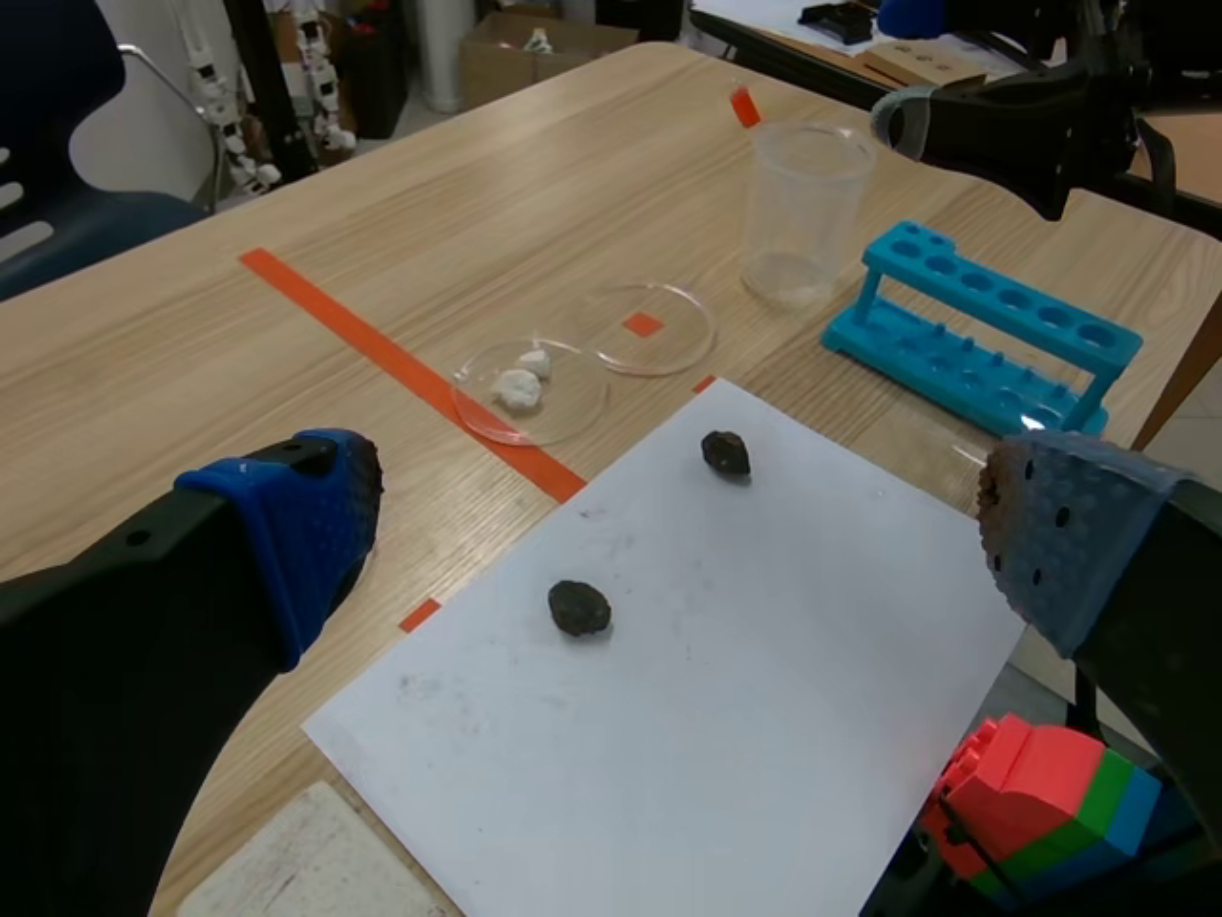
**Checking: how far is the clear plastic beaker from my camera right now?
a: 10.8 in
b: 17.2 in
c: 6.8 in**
b: 17.2 in

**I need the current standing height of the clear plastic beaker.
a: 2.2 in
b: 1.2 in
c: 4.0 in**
c: 4.0 in

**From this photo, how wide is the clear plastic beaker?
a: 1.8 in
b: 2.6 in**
b: 2.6 in

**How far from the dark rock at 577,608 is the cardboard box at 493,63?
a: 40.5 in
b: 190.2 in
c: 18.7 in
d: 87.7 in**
d: 87.7 in

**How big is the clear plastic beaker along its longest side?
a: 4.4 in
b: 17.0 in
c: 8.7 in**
a: 4.4 in

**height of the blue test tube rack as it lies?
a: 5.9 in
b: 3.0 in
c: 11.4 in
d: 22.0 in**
b: 3.0 in

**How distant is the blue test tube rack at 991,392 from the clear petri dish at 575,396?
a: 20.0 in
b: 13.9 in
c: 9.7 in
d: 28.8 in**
c: 9.7 in

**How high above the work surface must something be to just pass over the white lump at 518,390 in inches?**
0.6 in

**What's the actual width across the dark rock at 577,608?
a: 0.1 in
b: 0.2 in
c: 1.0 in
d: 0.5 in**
c: 1.0 in

